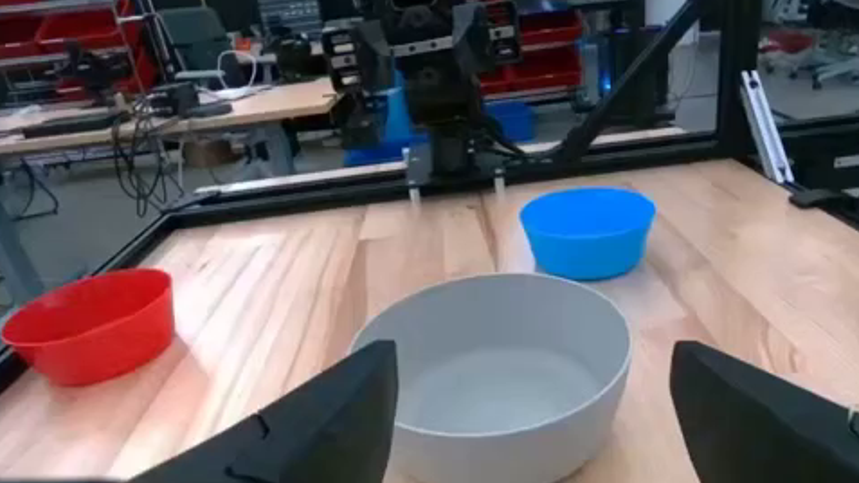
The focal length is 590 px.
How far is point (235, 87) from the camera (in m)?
3.01
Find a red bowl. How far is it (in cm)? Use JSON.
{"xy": [94, 345], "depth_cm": 42.3}
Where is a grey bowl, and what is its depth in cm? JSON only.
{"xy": [514, 345], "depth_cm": 39.5}
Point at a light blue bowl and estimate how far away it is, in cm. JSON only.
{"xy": [571, 220], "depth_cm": 58.4}
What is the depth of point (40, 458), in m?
0.36
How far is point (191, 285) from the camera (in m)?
0.59
